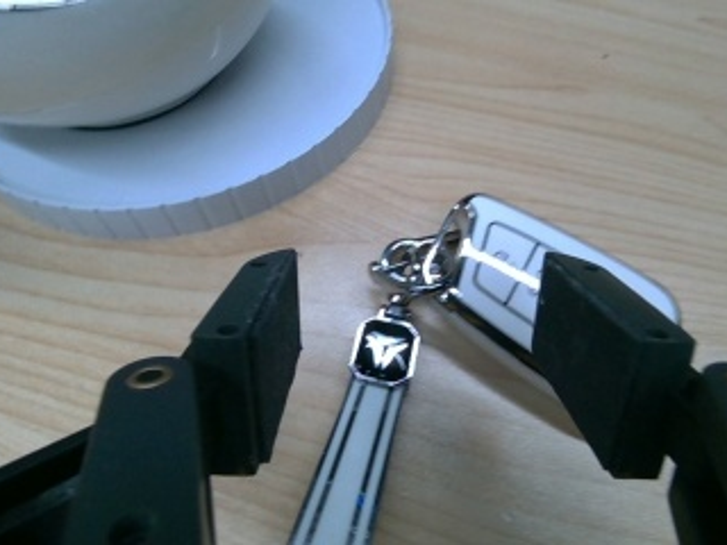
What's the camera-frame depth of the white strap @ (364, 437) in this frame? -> Around 11.9 cm.
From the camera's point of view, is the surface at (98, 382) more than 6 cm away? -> Yep.
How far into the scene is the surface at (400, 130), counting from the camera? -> Depth: 17.9 cm.
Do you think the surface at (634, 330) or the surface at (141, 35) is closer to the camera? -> The surface at (634, 330) is in front.
